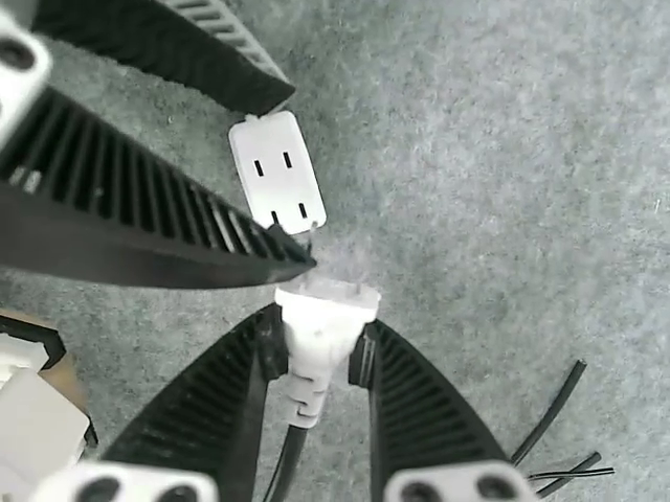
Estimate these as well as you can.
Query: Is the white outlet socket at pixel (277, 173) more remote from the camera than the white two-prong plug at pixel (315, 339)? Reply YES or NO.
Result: YES
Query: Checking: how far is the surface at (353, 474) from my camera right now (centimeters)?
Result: Somewhere near 28.6 cm.
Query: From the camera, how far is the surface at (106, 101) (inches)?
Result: I'd estimate 7.7 in.
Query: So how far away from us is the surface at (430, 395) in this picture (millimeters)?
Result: It's 93 mm away.
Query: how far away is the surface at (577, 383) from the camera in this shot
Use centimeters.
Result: 28.1 cm or so.
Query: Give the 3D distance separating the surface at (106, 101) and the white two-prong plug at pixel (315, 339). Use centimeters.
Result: Roughly 14.7 cm.
